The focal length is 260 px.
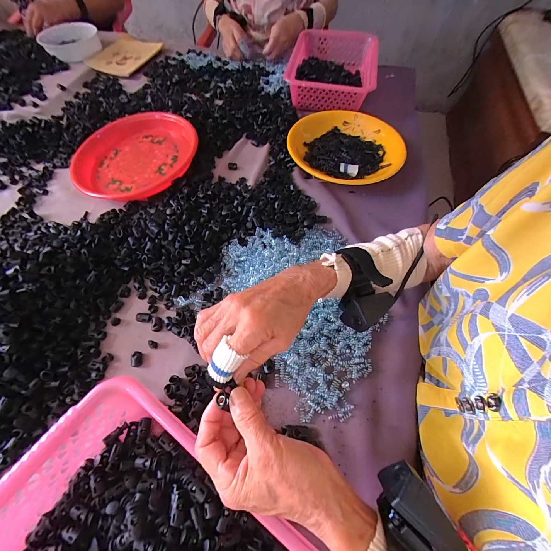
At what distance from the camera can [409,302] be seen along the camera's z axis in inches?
15.18

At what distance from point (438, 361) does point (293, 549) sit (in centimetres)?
23.4

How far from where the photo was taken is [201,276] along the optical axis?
0.413 m

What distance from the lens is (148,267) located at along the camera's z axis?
16.08 inches

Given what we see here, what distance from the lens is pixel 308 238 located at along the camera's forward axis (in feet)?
1.464

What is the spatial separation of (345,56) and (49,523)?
1127 mm

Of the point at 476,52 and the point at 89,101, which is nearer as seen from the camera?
the point at 89,101

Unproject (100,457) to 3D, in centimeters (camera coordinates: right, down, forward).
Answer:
(-19.5, 20.2, 28.5)

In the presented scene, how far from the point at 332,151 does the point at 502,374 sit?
49.6 centimetres

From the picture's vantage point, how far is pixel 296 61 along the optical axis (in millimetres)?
797

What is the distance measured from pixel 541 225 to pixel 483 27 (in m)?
1.641

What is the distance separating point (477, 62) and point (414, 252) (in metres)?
1.683

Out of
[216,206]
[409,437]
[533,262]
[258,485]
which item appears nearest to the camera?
[258,485]

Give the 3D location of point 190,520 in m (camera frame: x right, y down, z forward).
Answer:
(-0.083, 0.240, 0.251)

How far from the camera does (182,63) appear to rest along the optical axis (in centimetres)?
73.8

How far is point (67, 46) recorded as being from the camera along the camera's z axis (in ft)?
2.535

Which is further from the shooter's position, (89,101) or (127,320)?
(89,101)

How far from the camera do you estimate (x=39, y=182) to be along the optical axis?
0.529 m

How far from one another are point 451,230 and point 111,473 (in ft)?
1.487

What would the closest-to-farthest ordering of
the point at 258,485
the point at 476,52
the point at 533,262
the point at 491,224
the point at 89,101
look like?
the point at 258,485 < the point at 533,262 < the point at 491,224 < the point at 89,101 < the point at 476,52

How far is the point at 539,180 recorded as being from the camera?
0.201 meters

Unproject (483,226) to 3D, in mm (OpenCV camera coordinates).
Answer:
(196, -46, 242)
